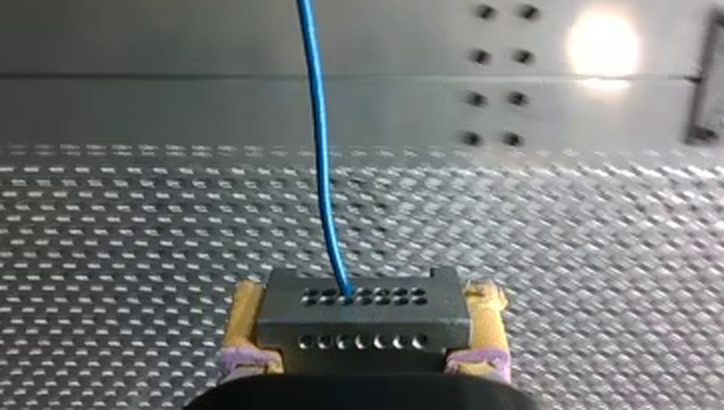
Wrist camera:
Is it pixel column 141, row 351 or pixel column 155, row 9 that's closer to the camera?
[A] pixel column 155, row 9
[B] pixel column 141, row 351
A
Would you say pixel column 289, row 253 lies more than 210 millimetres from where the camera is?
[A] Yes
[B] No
A
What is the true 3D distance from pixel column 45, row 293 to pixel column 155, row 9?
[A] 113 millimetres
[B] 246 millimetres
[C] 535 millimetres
B
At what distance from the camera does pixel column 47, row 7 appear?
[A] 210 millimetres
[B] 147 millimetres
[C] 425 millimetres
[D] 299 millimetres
C
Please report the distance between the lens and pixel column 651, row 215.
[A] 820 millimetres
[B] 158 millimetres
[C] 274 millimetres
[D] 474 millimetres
D
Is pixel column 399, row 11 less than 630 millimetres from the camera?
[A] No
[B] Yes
B
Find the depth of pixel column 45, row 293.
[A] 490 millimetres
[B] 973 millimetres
A
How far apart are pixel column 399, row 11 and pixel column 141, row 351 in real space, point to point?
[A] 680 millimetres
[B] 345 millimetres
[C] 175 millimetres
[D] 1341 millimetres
B
